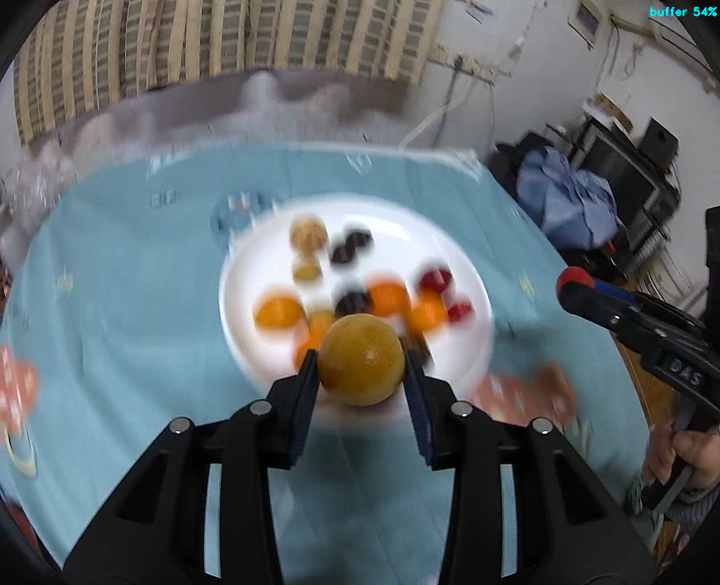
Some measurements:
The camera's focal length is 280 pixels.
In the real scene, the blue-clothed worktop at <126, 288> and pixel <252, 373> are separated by 19 centimeters, point to point.
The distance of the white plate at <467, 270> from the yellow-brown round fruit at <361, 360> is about 23 centimeters.
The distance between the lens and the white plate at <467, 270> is 29 centimeters.
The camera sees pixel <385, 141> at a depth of 96 centimeters.
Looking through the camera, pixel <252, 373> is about 18 centimeters away.
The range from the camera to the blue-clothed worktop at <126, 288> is 21 centimeters.
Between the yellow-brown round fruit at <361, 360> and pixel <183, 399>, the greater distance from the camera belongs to pixel <183, 399>.
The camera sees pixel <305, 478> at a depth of 16 centimeters.
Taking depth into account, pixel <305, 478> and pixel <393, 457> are 7 centimeters apart.
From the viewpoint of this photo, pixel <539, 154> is 79 centimeters away.
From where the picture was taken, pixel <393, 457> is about 18 centimeters away.
